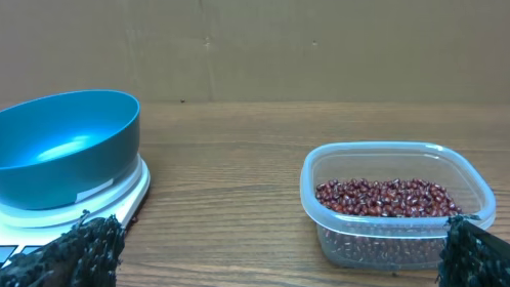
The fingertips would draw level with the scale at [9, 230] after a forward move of 16.7 centimetres.
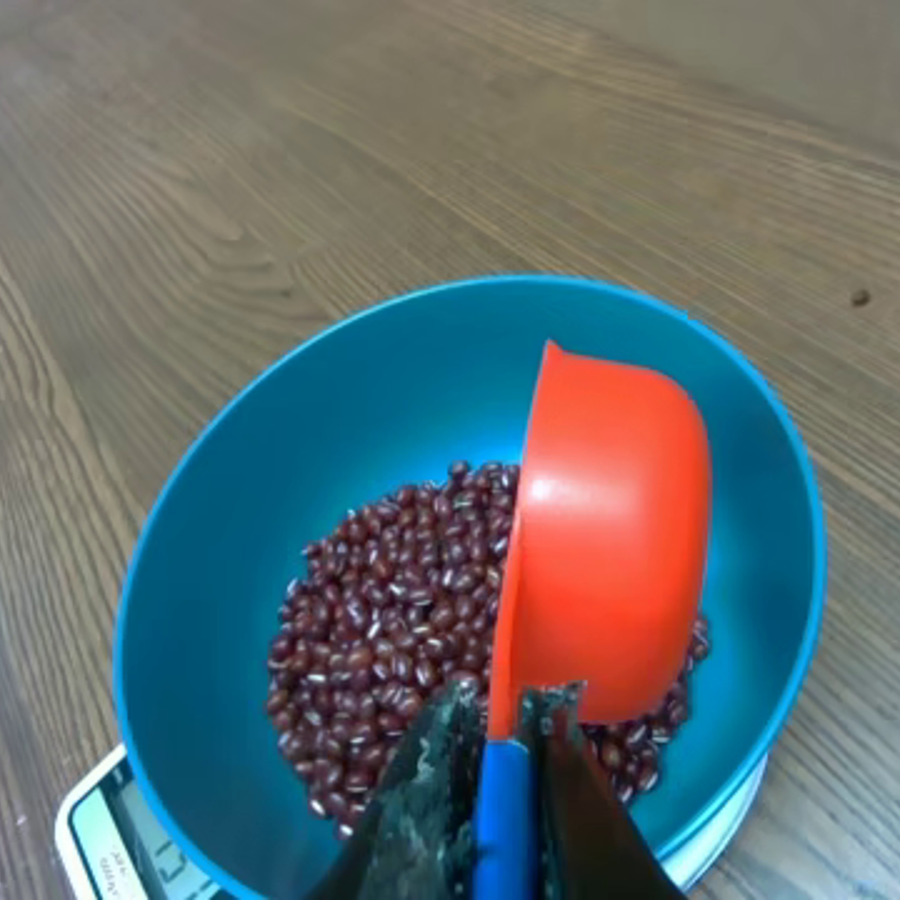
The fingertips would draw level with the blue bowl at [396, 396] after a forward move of 16.8 centimetres.
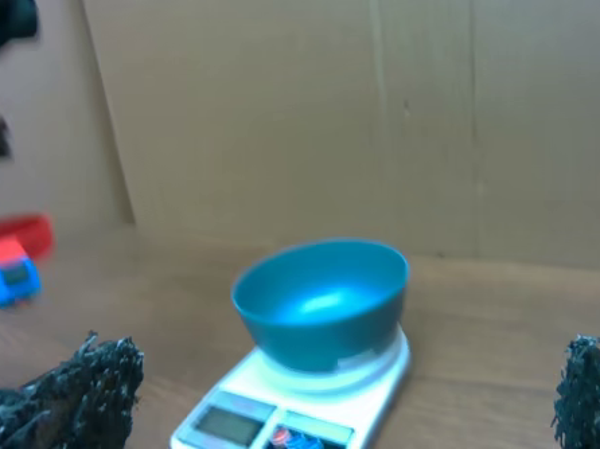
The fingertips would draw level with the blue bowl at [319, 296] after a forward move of 32.9 centimetres.
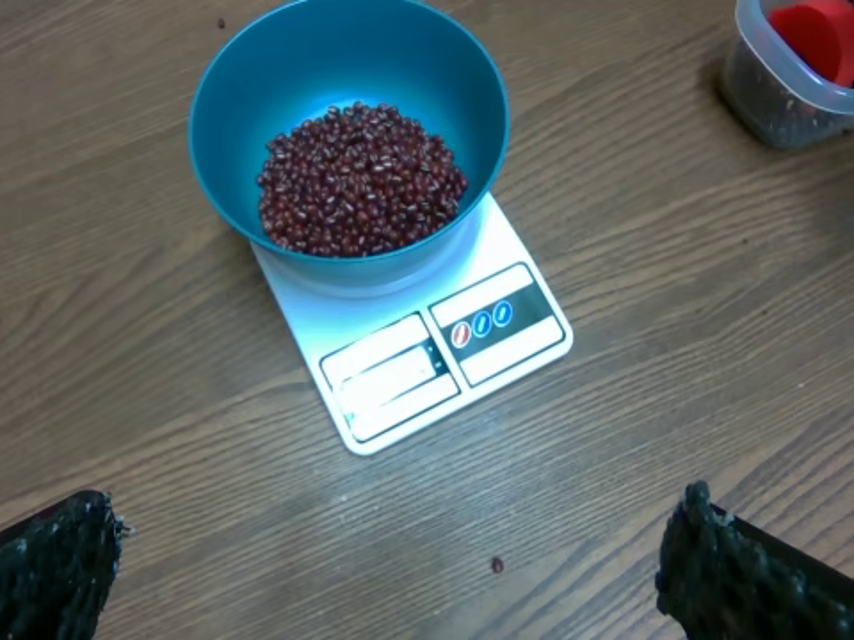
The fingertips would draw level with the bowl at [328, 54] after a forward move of 31.8 centimetres.
